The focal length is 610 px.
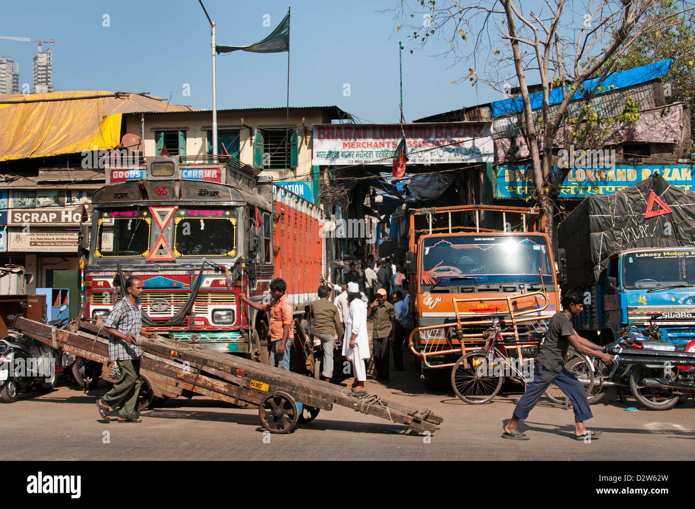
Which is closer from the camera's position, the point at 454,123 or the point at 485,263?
the point at 485,263

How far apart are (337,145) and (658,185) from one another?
475 inches

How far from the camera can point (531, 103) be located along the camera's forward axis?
70.7ft

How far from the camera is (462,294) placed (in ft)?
32.8

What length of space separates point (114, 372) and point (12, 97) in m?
25.9

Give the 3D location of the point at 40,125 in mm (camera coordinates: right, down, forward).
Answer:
(-12949, -5455, 25594)

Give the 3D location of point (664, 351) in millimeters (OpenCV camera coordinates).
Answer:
(4508, 1375, 8625)

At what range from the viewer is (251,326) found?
9.29m

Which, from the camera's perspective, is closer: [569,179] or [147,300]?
[147,300]

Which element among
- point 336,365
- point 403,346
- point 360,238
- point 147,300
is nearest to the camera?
point 147,300

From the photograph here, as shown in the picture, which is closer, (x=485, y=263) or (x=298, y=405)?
(x=298, y=405)

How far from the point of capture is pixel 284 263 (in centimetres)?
1152

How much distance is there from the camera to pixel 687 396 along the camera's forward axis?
8.66 metres

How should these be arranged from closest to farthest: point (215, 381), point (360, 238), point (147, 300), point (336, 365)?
point (215, 381) → point (147, 300) → point (336, 365) → point (360, 238)

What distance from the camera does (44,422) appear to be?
7723 millimetres

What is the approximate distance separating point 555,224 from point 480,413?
14653 mm

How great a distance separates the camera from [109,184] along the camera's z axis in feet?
31.6

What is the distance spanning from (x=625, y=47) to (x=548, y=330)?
10.6 m

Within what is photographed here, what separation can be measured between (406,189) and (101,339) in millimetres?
19617

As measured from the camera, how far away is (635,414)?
866 cm

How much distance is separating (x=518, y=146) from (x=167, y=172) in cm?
1452

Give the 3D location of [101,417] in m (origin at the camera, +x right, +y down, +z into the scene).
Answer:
(-3.18, 2.12, 7.86)

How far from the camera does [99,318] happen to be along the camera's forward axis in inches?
340
